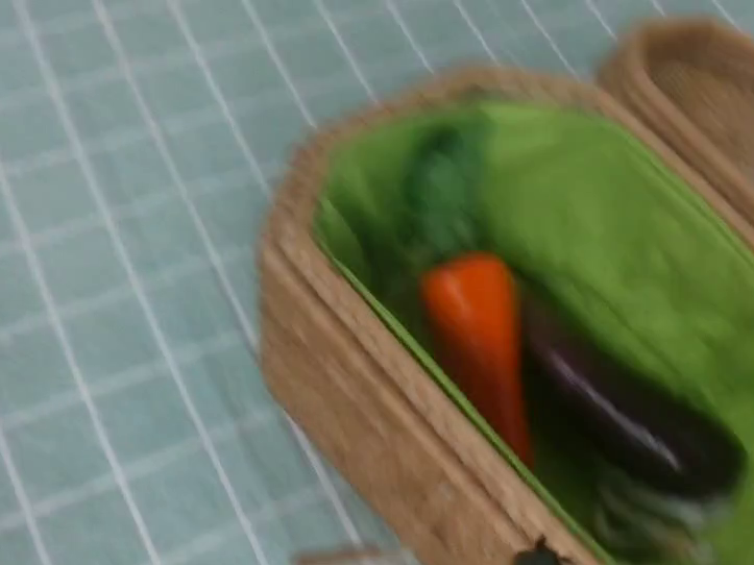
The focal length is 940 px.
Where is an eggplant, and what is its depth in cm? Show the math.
Location: (667, 446)
Edge pixels: (523, 347), (728, 495)
Size in pixels = √((728 − 523)² + (495 − 347)²) = 253 px
Real size ≈ 10.6 cm
Distance from the camera = focal length × real size / size in pixels = 940 × 10.6 / 253 = 39.4 cm
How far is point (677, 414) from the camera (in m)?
0.40
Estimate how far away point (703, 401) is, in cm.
42.4
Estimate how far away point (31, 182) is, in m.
0.51
